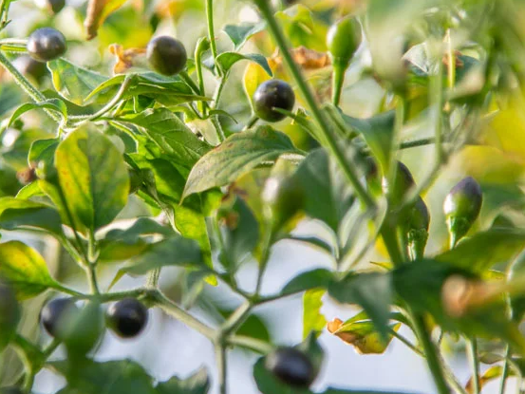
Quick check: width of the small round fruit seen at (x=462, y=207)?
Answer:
9 millimetres
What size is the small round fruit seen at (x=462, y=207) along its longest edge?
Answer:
17 millimetres
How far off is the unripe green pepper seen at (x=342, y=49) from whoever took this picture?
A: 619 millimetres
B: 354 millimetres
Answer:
B
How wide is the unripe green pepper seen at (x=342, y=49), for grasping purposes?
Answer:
7 millimetres
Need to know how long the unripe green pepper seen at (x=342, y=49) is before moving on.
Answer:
22 millimetres
